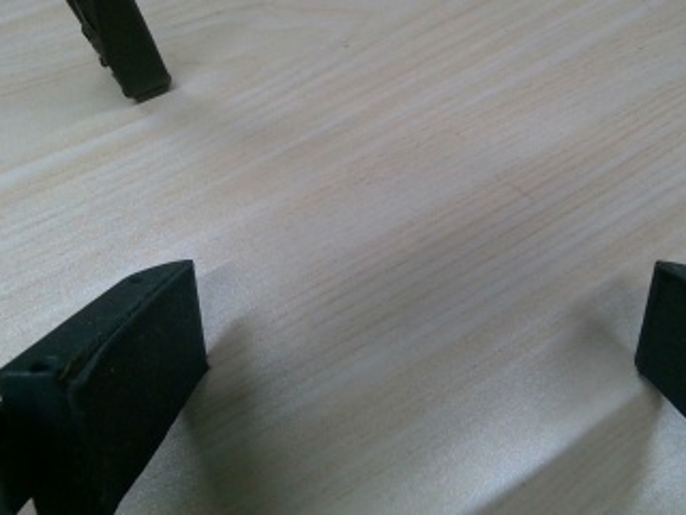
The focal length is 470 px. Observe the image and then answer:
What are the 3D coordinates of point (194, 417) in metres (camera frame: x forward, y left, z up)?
(0.099, 0.031, -0.033)

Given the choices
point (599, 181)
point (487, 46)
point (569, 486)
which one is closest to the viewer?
point (569, 486)

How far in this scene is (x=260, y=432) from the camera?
9.6cm

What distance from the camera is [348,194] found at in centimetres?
11.9

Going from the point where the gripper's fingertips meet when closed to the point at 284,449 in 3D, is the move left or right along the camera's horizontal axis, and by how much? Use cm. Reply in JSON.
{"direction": "left", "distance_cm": 3.0}

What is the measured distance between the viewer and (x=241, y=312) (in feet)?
0.354

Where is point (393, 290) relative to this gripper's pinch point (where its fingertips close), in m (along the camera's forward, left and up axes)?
(-0.005, 0.007, 0.000)

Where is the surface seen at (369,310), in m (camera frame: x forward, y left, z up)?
(0.106, -0.006, -0.012)

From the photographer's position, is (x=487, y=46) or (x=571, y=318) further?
(x=487, y=46)

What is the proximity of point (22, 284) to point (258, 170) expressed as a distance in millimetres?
61

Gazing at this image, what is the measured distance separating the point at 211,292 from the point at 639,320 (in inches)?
3.86

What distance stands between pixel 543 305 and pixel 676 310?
33mm

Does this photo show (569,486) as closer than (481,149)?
Yes

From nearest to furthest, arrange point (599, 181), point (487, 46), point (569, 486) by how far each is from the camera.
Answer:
point (569, 486), point (599, 181), point (487, 46)

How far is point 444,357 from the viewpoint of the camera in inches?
3.92

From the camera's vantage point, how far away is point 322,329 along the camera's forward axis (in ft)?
0.343

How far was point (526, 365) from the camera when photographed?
0.097 m

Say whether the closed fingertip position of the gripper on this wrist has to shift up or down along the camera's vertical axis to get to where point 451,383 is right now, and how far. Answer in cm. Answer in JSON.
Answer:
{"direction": "down", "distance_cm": 1.9}

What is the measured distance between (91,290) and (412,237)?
77 millimetres

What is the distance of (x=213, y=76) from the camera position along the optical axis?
14.0 centimetres

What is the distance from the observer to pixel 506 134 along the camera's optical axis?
0.124 m

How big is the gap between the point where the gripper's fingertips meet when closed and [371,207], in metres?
0.024

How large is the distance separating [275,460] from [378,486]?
21mm

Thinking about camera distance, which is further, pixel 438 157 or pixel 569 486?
pixel 438 157

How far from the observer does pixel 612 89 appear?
0.128 m

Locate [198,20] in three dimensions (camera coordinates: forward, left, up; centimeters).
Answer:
(15.2, 4.6, 7.5)

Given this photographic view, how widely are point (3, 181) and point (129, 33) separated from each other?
5.2 cm
